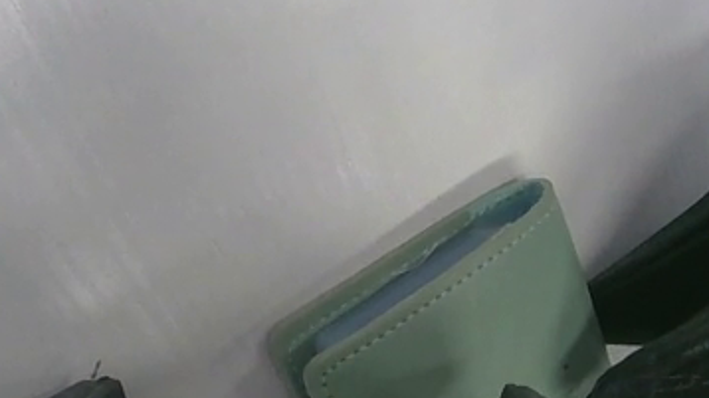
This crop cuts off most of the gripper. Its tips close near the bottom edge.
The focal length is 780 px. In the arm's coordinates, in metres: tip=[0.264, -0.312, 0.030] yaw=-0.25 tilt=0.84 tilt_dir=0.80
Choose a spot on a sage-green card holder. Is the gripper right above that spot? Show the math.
Sage-green card holder: pixel (399, 361)
Going straight down, the gripper lands at: (276, 374)
Offset right in the picture ≈ 0.021 m
Offset up in the picture ≈ 0.003 m
Picture right, in the arm's axes = (cos(yaw), sin(yaw)) = (cos(-0.25), sin(-0.25)) = (0.969, -0.247)
Picture up, in the arm's axes = (-sin(yaw), cos(yaw)) = (0.247, 0.969)
Move = offset right × picture right + offset up × picture up = 0.021 × (0.969, -0.247) + 0.003 × (0.247, 0.969) = (0.021, -0.002) m
New position = tip + move = (0.264, -0.312) + (0.021, -0.002) = (0.285, -0.314) m
Distance to move = √(0.021² + (-0.002)²) = 0.021 m
Lined up (within 0.02 m)? 0.021 ≥ 0.02, so no
